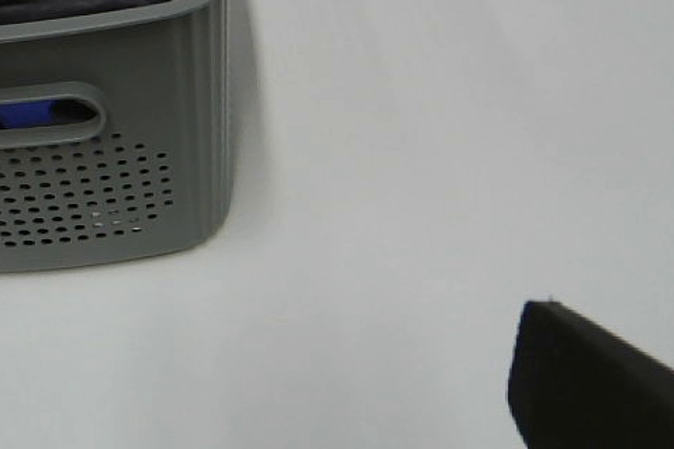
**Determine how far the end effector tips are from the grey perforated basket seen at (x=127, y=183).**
0.255 m.

